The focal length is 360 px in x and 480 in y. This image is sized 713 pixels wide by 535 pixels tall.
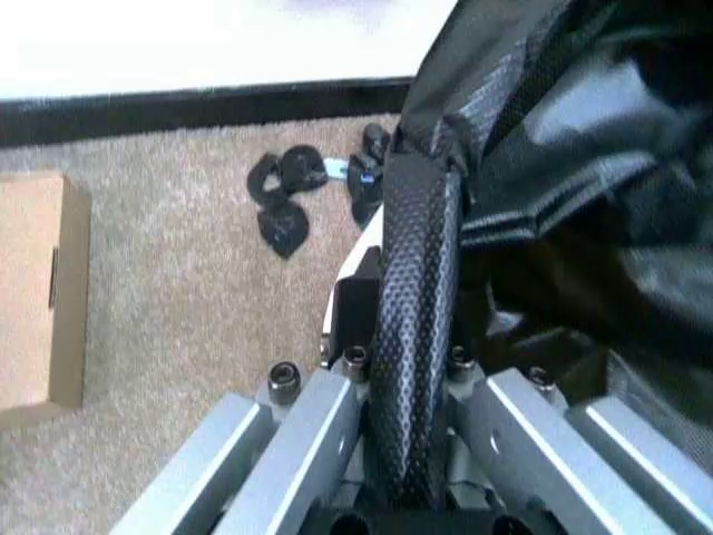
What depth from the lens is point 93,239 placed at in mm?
423

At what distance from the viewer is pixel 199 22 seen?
394 millimetres

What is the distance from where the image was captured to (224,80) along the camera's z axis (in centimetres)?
45.6

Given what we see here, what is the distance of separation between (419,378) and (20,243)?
17.17 inches

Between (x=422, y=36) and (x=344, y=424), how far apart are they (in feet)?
1.616

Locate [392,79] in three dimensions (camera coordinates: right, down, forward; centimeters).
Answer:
(5.8, -20.9, 52.6)

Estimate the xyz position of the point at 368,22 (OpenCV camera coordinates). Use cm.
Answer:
(1.9, -23.3, 45.0)

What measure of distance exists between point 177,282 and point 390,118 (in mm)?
350

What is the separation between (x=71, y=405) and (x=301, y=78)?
382 millimetres

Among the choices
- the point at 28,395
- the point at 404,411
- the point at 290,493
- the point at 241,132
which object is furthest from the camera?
the point at 241,132

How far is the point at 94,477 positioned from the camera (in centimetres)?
35.5

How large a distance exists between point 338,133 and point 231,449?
1.618 ft

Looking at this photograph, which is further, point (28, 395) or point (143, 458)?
point (143, 458)

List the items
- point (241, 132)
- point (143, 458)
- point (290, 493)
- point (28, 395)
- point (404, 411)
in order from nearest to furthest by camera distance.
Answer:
point (290, 493) < point (404, 411) < point (28, 395) < point (143, 458) < point (241, 132)

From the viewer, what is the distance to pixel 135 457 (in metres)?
0.367

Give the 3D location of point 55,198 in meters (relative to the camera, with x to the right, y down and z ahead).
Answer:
(-0.309, -0.056, 0.373)

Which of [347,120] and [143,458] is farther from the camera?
[347,120]

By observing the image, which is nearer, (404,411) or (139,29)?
(404,411)

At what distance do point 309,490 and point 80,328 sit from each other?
0.424 m

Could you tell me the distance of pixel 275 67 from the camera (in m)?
0.460

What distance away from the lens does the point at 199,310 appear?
0.423 m

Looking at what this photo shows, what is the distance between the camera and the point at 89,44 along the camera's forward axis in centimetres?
38.0

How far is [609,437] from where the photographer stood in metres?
0.072
